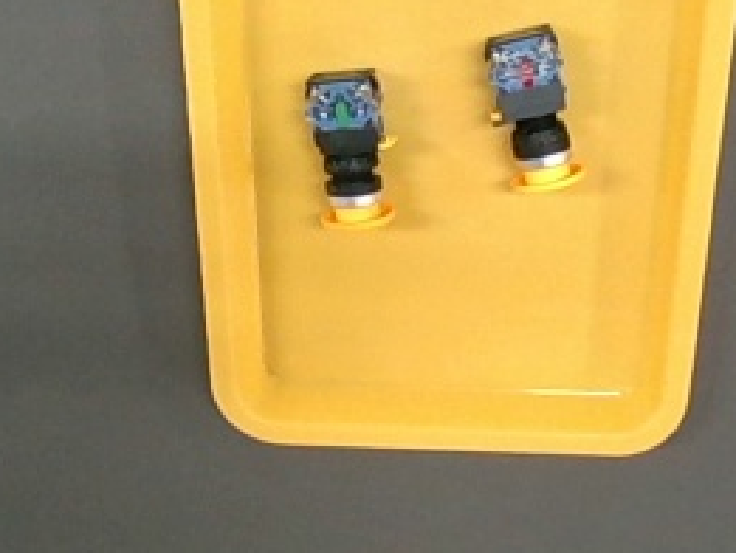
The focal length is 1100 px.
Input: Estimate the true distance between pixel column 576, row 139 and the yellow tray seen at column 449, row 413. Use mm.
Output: I'd say 171 millimetres.
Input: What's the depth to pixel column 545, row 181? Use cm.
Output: Depth: 55.5 centimetres.
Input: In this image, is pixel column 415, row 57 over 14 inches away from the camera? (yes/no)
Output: Yes
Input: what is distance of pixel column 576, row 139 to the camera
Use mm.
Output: The depth is 572 millimetres.
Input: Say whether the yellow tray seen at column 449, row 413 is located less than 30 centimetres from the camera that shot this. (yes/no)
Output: No
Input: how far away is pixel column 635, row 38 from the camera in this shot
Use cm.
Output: Looks like 55.0 centimetres.
